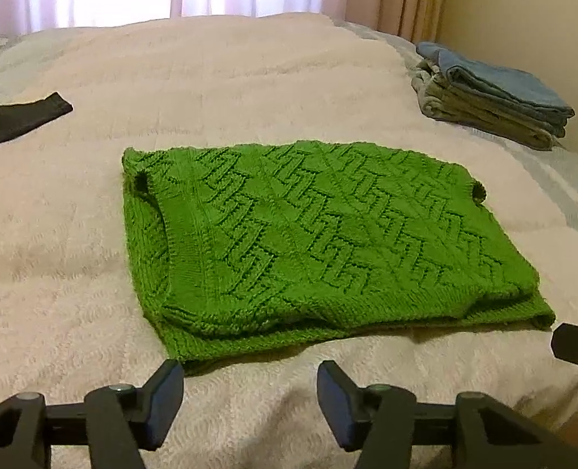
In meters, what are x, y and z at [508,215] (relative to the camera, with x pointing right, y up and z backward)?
(0.284, 0.029, -0.503)

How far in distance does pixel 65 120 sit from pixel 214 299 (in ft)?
1.60

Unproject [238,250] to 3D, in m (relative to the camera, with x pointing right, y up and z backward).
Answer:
(-0.041, -0.013, -0.350)

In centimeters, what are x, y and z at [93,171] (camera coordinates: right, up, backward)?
(-22.3, 7.6, -45.5)

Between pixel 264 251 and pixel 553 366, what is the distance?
0.27 metres

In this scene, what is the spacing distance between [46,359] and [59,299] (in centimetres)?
6.5

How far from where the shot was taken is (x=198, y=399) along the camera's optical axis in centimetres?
24.8

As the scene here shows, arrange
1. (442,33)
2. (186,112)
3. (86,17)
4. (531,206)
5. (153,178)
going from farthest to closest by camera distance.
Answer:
(442,33) → (86,17) → (186,112) → (531,206) → (153,178)

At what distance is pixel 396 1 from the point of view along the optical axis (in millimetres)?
1835

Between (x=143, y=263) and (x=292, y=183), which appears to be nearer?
(x=143, y=263)

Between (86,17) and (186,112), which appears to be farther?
(86,17)

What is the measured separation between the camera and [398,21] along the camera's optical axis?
1.90 metres

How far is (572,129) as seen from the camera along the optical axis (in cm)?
145.4

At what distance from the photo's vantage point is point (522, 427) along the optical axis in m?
0.08

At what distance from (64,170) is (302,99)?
1.478 ft

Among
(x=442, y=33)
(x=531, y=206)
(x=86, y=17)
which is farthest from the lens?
(x=442, y=33)

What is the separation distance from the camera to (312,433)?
24.2cm

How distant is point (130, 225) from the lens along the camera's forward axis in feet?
1.22

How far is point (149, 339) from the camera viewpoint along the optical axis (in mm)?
285

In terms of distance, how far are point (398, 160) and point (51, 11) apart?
189.5 cm

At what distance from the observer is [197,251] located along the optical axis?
0.34m

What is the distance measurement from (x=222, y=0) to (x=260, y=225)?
1779mm

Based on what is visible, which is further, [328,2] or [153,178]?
[328,2]
